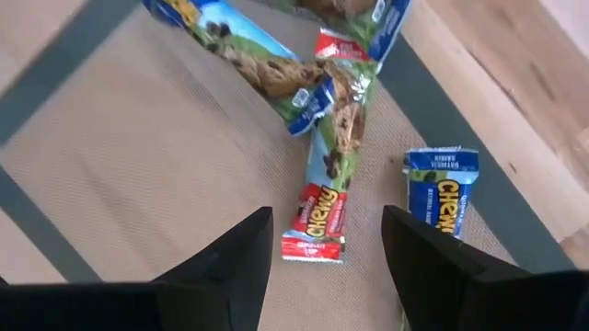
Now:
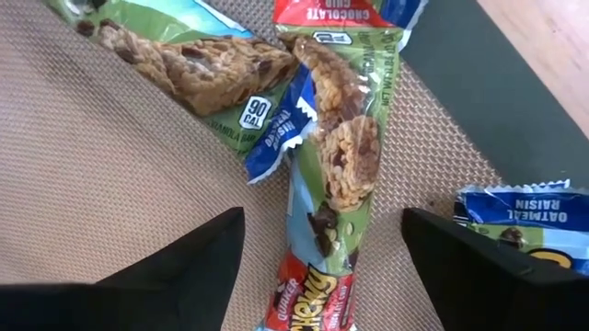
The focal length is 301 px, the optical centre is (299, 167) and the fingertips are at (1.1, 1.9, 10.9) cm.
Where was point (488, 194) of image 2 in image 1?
[420, 153]
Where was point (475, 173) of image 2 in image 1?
[415, 143]
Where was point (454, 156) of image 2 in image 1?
[403, 133]
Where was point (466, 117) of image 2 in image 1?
[411, 111]
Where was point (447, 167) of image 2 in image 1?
[400, 139]
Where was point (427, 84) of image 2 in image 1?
[391, 93]
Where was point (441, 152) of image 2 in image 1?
[397, 130]
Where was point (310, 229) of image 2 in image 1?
[324, 165]
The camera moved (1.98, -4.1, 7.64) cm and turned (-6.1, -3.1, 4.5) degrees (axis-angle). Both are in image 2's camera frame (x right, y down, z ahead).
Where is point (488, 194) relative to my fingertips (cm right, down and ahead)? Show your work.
Match in image 1: (420, 153)
Lens distortion: small
Without the rotation = (420, 153) rotated by (6.1, 3.1, -4.5) degrees = (438, 109)
Disparity in y = 109 - 194 = -85 px
Pixels from centre = 109 - 167 = -58 px
Depth = (focal length × move down - pixels from centre × move ahead) / disparity = (301 × (-4.1) - (-58) × 7.64) / (-85) = (-1234.1 - (-443.12)) / (-85) = -790.98 / (-85) = 9.3 cm
Right of the camera = (x - centre x) × depth / focal length = (488 - 299) × 9.3 / 301 = 5.8 cm
Down from the camera = (y - centre y) × depth / focal length = (194 - 167) × 9.3 / 301 = 0.8 cm
Offset = (right, down, depth) - fingertips = (5.8, 0.8, 9.3) - (1.1, 1.9, 10.9) = (4.7, -1.1, -1.6) cm
Would the fingertips close on that exact spot? maybe
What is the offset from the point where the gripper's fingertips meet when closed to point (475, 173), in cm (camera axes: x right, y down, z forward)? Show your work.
Match in image 1: (415, 143)
Lens distortion: small
Without the rotation = (415, 143) rotated by (6.1, 3.1, -4.5) degrees = (433, 99)
Disparity in y = 99 - 173 = -74 px
Pixels from centre = 99 - 167 = -68 px
Depth = (focal length × move down - pixels from centre × move ahead) / disparity = (301 × (-4.1) - (-68) × 7.64) / (-74) = (-1234.1 - (-519.52)) / (-74) = -714.58 / (-74) = 9.7 cm
Right of the camera = (x - centre x) × depth / focal length = (475 - 299) × 9.7 / 301 = 5.7 cm
Down from the camera = (y - centre y) × depth / focal length = (173 - 167) × 9.7 / 301 = 0.2 cm
Offset = (right, down, depth) - fingertips = (5.7, 0.2, 9.7) - (1.1, 1.9, 10.9) = (4.6, -1.7, -1.2) cm
Would the fingertips close on that exact spot? no
